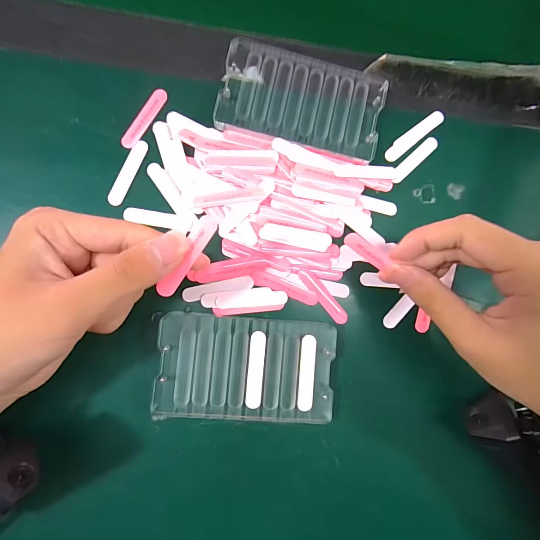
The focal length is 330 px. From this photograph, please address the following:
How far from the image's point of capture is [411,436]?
0.251 m

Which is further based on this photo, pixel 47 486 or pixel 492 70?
pixel 492 70

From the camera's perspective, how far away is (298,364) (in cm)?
22.8

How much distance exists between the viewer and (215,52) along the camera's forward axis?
0.822 feet

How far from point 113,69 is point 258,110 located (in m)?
0.115

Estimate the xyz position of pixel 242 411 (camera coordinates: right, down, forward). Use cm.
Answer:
(-1.9, 9.5, 22.1)

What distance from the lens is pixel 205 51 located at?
251mm

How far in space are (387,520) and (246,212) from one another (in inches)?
9.58

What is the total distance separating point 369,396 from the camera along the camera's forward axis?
0.246 meters

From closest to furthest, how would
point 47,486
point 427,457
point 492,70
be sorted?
point 47,486, point 427,457, point 492,70

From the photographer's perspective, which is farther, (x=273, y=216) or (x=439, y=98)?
(x=439, y=98)

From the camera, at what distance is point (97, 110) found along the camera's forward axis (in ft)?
0.793

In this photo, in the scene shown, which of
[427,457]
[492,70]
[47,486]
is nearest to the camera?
[47,486]

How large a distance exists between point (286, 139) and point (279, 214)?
0.056 metres

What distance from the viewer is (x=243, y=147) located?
0.789 feet

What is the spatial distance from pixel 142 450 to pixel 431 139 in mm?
316

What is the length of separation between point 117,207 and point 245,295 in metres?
0.112

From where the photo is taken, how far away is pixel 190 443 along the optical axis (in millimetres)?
227

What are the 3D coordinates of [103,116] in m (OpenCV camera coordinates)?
(-0.122, -0.113, 0.242)

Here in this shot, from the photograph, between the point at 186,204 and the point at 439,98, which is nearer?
the point at 186,204

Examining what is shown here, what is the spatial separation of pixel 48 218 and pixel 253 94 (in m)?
0.164

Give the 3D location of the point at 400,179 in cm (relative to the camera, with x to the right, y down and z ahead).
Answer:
(10.2, -7.1, 25.9)

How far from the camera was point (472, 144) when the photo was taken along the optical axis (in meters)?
0.272
